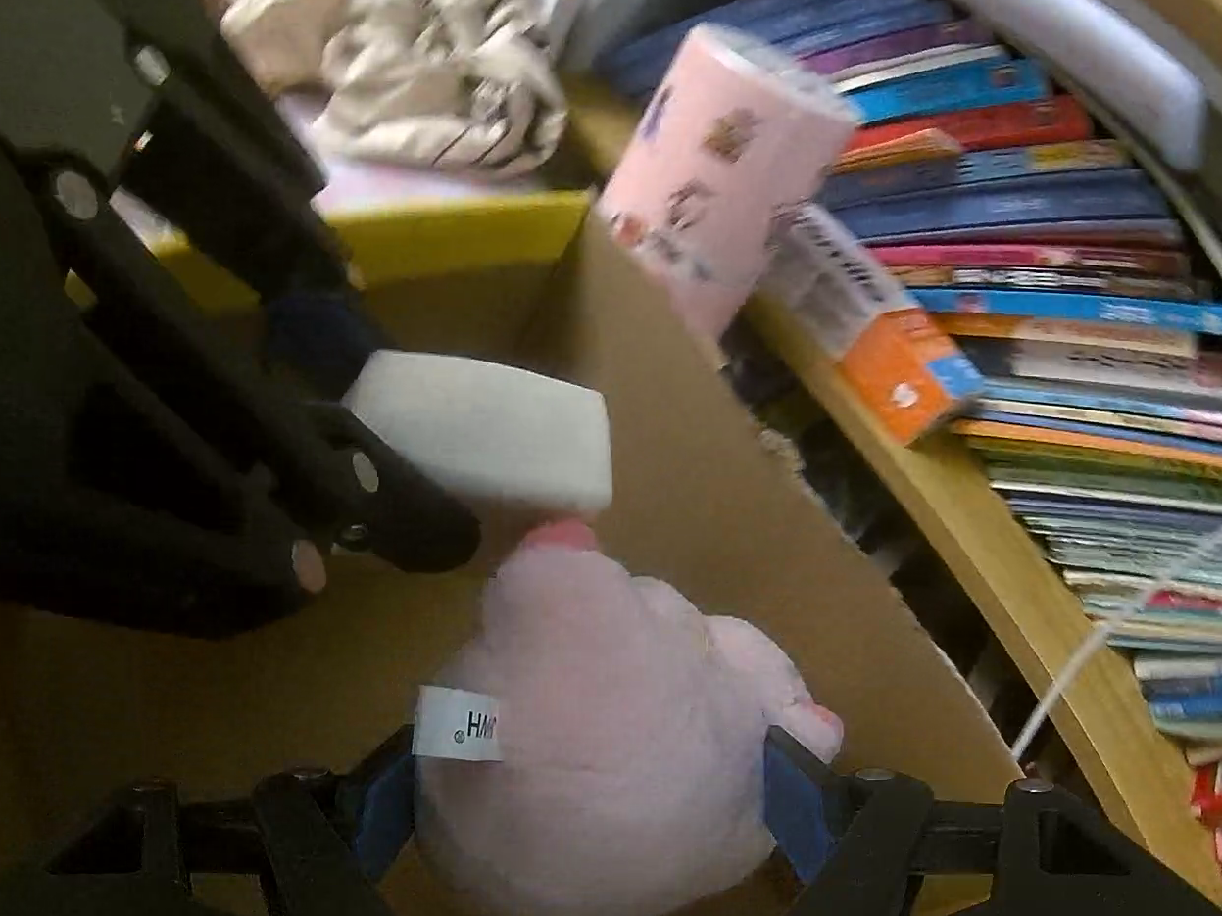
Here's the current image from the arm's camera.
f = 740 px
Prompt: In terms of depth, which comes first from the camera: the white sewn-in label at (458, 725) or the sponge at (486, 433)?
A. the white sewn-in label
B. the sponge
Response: A

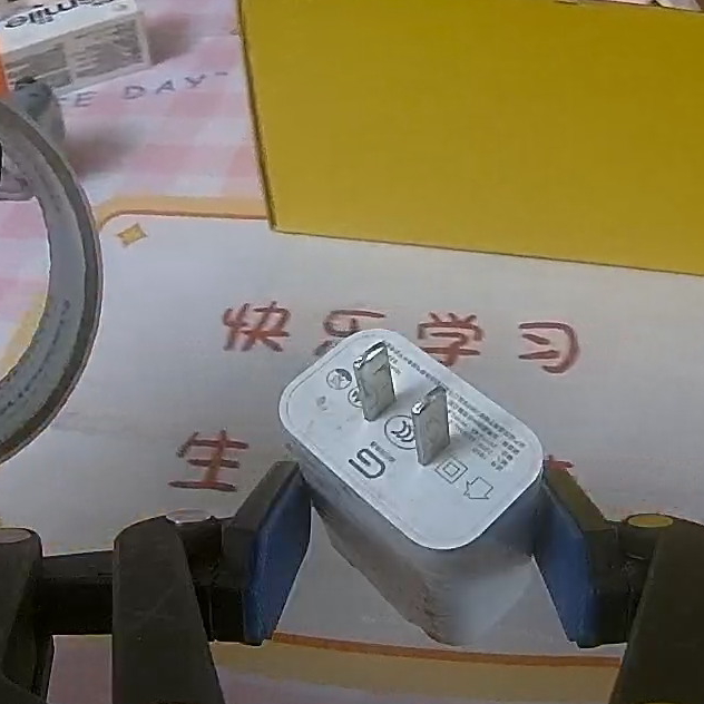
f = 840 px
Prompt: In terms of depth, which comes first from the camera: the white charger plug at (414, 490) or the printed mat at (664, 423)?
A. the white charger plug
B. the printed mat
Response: A

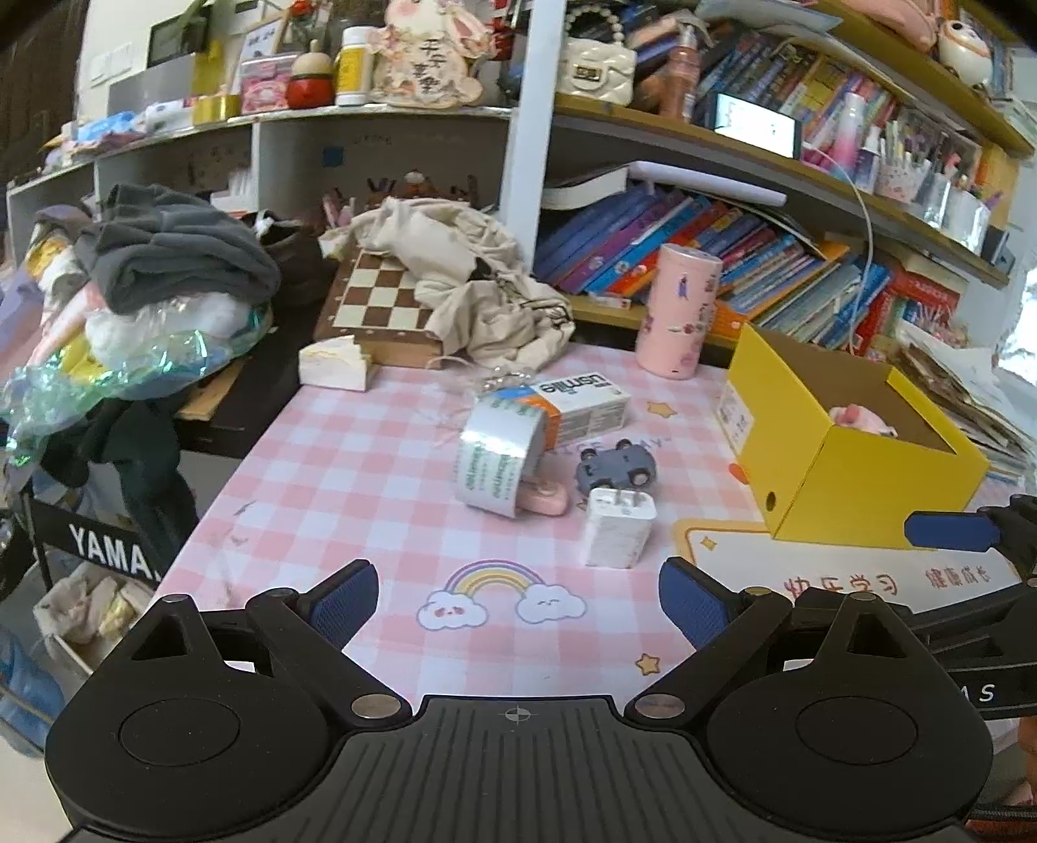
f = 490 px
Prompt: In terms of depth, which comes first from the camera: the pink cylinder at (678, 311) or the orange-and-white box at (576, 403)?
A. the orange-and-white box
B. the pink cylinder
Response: A

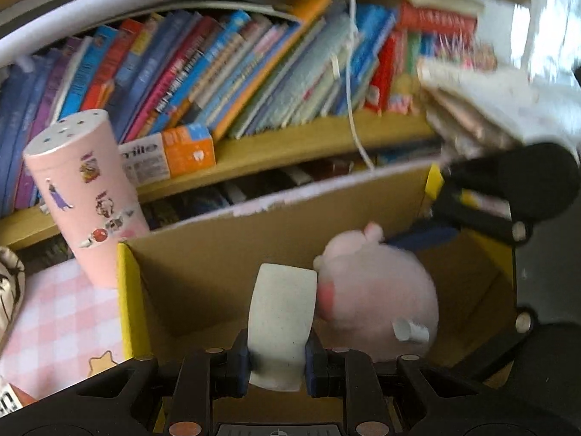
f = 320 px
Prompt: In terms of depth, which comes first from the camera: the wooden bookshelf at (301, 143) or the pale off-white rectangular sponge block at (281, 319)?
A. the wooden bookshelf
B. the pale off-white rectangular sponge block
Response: B

